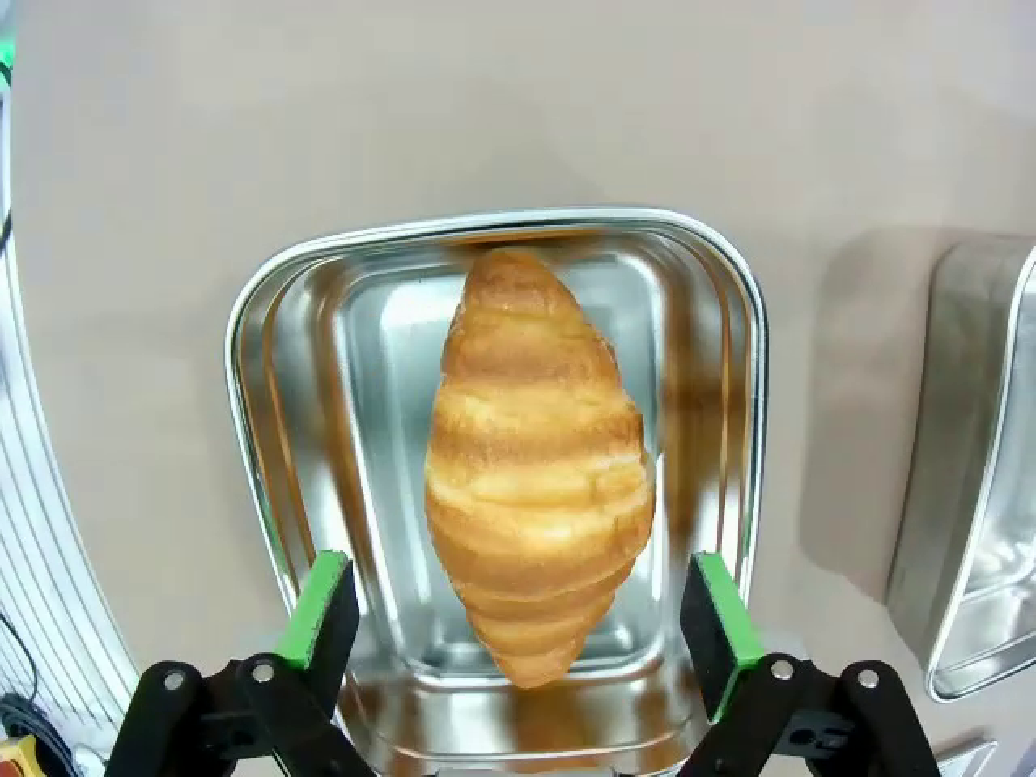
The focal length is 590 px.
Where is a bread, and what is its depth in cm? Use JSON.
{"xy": [538, 462], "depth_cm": 14.7}
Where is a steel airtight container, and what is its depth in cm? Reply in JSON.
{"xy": [277, 373], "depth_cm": 14.8}
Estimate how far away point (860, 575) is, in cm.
21.0
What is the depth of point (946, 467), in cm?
16.7
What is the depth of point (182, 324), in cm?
18.2
